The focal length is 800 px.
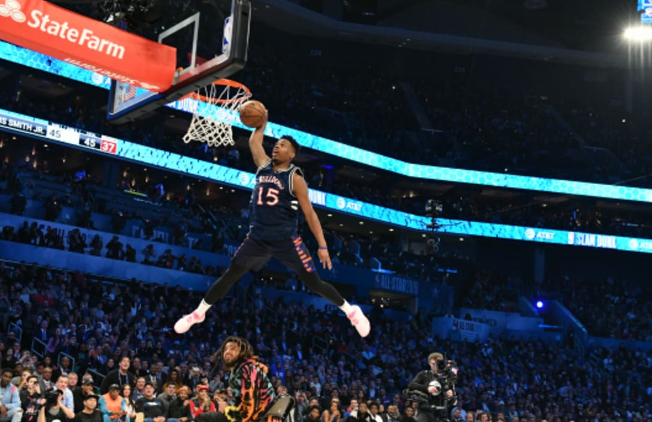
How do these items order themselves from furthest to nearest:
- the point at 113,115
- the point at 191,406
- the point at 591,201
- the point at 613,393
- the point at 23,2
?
the point at 591,201 > the point at 613,393 > the point at 191,406 > the point at 113,115 > the point at 23,2

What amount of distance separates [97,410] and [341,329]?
57.3 feet

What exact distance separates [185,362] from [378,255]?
19.3m

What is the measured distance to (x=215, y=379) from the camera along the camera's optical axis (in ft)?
62.3

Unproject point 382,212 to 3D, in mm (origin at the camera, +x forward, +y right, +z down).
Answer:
(42981, 3074, 83)

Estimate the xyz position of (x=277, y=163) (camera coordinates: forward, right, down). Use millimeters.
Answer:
(7208, -438, -425)

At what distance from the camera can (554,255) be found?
49.3m

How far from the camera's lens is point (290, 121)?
130 feet

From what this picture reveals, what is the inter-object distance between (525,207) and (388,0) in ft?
48.2

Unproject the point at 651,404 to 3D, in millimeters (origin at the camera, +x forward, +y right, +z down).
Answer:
(33023, 13596, 8099)

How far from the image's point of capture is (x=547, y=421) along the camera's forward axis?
23537mm

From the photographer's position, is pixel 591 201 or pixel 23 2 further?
pixel 591 201

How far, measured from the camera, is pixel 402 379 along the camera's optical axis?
1104 inches

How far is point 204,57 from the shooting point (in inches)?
358

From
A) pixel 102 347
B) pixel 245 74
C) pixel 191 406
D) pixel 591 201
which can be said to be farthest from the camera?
pixel 591 201

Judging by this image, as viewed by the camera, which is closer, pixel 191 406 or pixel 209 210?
pixel 191 406

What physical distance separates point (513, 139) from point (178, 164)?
20895 mm

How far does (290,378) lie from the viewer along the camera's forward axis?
2307 cm

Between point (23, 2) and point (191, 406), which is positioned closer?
point (23, 2)

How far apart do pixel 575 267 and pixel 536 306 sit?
723 centimetres

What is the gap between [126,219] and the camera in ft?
101

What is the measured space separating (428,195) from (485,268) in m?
5.62

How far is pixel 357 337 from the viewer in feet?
100
